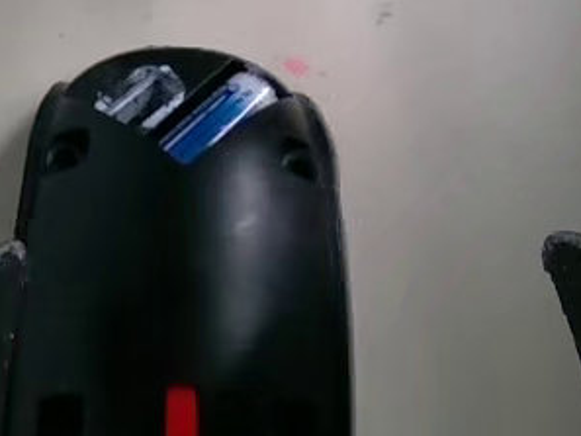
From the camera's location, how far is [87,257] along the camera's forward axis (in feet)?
0.416

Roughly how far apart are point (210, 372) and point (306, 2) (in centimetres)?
10.4

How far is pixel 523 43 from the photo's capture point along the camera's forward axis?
0.632 feet

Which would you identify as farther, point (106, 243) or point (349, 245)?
point (349, 245)

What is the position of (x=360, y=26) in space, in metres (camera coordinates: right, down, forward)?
(0.017, -0.047, 0.187)

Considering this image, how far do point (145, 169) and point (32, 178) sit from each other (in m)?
0.022

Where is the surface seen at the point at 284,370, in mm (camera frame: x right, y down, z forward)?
(-1, 24, 123)

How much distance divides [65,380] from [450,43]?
122 millimetres

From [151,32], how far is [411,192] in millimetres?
70

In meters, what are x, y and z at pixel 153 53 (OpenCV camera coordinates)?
(-0.028, -0.033, 0.151)

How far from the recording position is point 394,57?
0.605ft

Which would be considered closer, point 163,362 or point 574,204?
point 163,362

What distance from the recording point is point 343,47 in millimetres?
183

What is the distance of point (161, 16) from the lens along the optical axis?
179 millimetres

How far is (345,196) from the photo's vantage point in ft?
0.545

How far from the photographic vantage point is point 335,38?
18.4 cm

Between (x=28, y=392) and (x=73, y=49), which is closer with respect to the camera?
(x=28, y=392)

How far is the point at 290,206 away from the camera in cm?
13.8

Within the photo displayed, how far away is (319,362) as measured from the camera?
127 millimetres

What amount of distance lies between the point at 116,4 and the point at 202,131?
0.187ft
